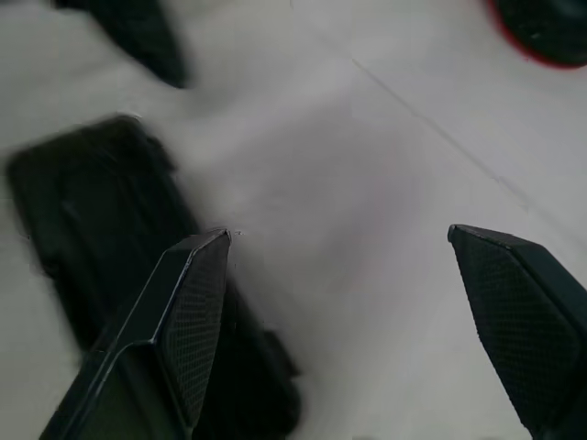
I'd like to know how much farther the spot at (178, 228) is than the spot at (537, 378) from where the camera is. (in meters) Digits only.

0.141

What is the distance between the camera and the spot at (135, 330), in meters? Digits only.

0.058

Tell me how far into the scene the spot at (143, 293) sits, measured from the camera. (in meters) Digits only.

0.065

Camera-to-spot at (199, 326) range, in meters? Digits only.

0.073

